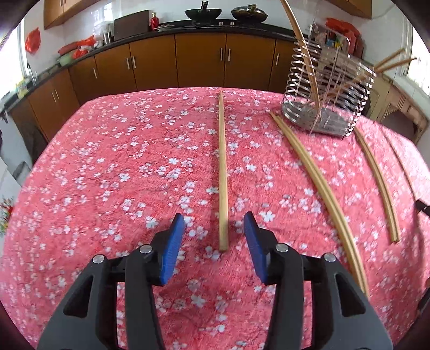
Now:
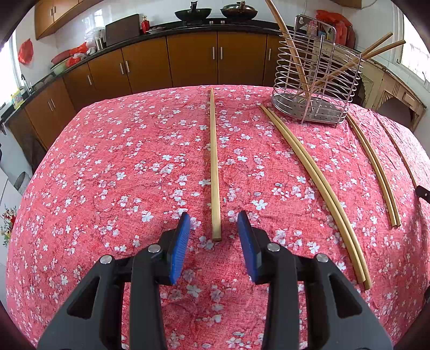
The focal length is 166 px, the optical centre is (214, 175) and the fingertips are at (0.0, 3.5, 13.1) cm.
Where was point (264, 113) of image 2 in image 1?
[273, 121]
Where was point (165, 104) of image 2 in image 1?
[172, 104]
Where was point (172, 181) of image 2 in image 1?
[179, 186]
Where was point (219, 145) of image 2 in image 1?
[227, 152]
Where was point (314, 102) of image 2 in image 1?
[323, 112]
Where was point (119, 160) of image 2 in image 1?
[124, 161]
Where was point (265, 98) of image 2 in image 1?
[274, 105]
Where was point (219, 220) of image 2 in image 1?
[226, 230]
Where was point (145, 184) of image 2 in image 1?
[150, 188]
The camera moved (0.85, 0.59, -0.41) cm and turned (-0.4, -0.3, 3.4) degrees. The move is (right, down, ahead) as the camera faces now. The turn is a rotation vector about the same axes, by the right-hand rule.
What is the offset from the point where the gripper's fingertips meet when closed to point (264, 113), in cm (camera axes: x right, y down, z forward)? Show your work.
In image 1: (273, 121)
Lens distortion: small
Without the rotation = (273, 121) rotated by (0.4, 0.3, -3.4) degrees = (271, 116)
Disparity in x = 271 - 264 = 7 px, too small to triangulate
Depth by eye ≈ 22.3 cm
Right of the camera ≈ 7.3 cm
Down from the camera ≈ -9.0 cm
Offset = (right, down, depth) - fingertips = (7.3, -9.0, 22.3) - (0.0, 3.5, 13.1) = (7.3, -12.5, 9.2) cm
Between the fingers? no
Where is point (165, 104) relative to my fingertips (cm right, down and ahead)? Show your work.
In image 1: (172, 104)
Lens distortion: too large to triangulate
Depth by eye ≈ 24.8 cm
Right of the camera ≈ -8.1 cm
Down from the camera ≈ -11.7 cm
Offset = (right, down, depth) - fingertips = (-8.1, -11.7, 24.8) - (0.0, 3.5, 13.1) = (-8.1, -15.2, 11.7) cm
Between the fingers? no
